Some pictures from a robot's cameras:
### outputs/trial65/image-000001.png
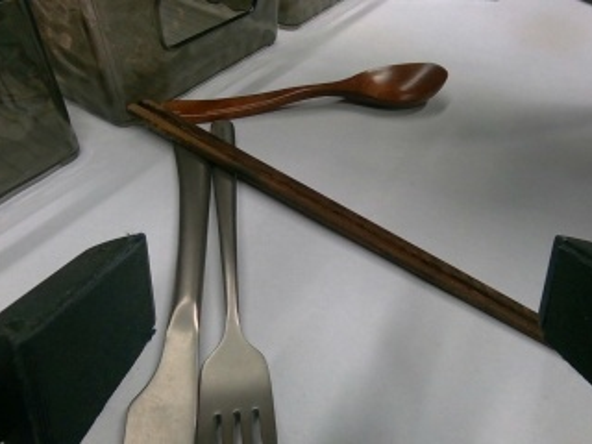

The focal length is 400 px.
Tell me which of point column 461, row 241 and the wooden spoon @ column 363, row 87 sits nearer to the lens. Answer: point column 461, row 241
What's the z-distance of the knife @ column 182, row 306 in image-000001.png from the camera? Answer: 149 mm
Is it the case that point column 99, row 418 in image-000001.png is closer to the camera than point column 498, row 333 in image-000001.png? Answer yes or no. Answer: yes
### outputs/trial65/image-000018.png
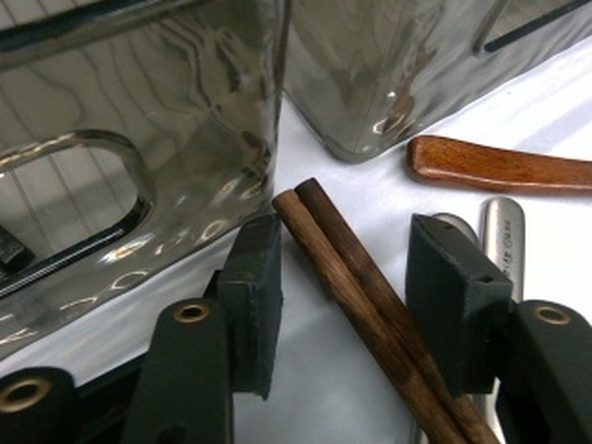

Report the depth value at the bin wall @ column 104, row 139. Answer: 60 mm
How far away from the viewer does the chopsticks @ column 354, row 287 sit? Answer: 104 mm
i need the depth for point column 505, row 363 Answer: 66 mm
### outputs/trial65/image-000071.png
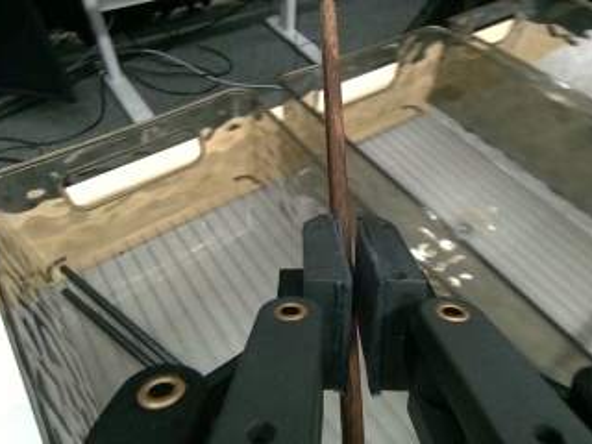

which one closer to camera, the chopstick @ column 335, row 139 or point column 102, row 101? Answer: the chopstick @ column 335, row 139
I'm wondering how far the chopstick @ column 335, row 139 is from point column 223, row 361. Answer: 149 mm
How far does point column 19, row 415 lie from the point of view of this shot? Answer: 204 mm
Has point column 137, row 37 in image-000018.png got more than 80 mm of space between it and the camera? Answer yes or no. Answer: no
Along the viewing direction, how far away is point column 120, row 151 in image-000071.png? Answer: 232 mm
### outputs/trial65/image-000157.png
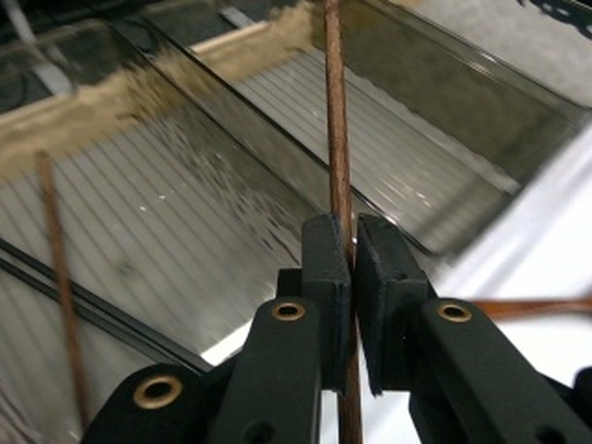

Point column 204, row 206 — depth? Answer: 276 mm
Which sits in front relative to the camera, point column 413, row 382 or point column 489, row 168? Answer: point column 413, row 382
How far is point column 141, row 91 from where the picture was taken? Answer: 284 mm
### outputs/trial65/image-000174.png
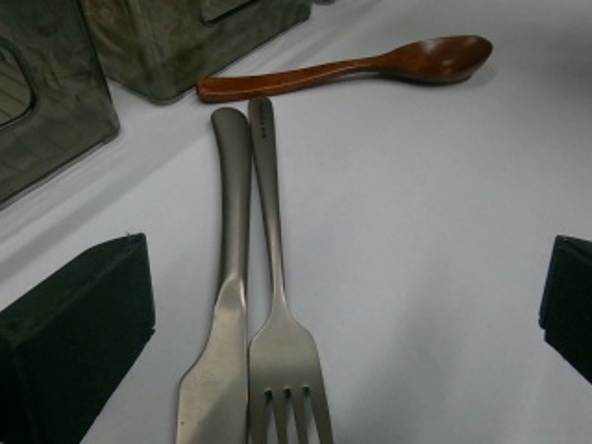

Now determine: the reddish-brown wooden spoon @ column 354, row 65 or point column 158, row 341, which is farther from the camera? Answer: the reddish-brown wooden spoon @ column 354, row 65
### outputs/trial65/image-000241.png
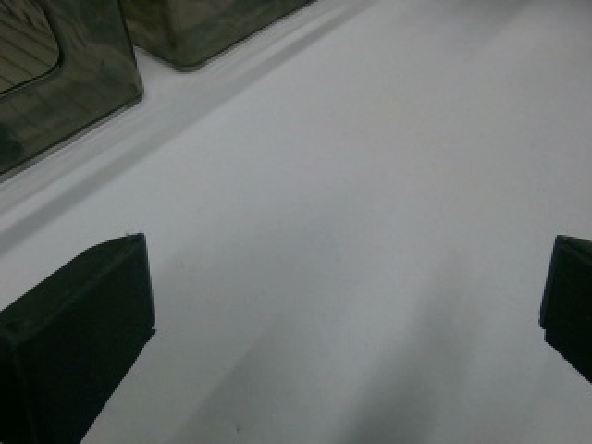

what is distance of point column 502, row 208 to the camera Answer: 171 mm
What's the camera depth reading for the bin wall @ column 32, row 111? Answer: 163 mm
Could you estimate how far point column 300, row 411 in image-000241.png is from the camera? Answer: 119 mm
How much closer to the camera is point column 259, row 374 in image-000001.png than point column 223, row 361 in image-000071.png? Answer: 83 mm
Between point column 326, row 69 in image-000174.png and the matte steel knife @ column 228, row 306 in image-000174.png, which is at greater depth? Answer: point column 326, row 69 in image-000174.png
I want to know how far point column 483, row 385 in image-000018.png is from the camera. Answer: 72 mm
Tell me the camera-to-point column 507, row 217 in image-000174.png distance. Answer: 181 mm
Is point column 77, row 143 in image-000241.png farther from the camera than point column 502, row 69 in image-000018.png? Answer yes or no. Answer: yes
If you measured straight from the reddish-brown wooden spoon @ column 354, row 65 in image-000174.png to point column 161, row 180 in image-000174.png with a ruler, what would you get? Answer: 130 mm
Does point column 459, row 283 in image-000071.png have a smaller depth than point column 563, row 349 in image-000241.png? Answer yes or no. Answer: no
